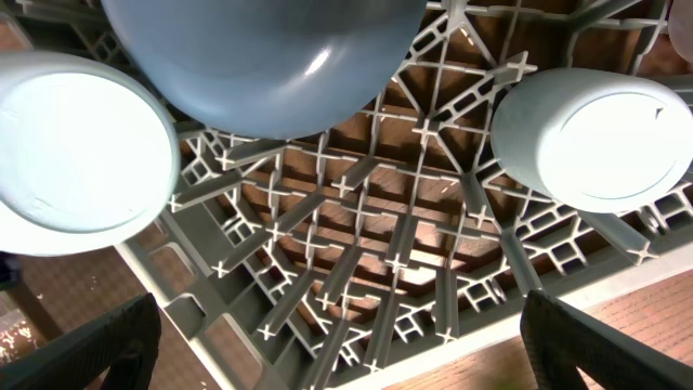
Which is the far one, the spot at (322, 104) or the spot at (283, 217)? The spot at (283, 217).
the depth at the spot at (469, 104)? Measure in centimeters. 24.0 centimeters.
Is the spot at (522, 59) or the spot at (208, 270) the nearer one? The spot at (522, 59).
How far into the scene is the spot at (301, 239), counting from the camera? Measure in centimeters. 28.9 centimeters.
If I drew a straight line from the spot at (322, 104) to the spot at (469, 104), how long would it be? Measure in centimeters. 10.9 centimeters.
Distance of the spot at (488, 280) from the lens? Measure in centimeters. 27.2 centimeters.
